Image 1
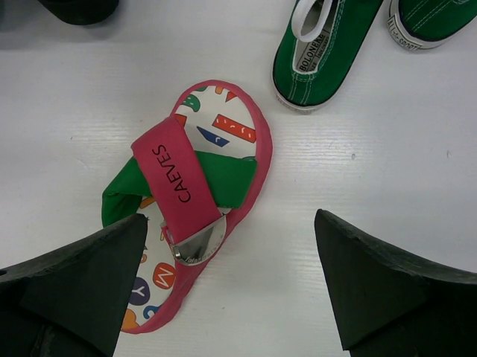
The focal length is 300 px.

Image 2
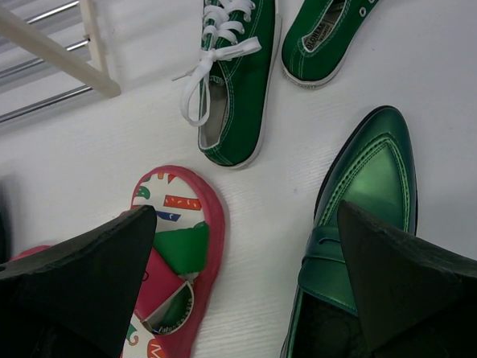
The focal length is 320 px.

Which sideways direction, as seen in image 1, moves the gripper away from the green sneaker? Left
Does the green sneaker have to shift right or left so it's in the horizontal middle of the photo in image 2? Left
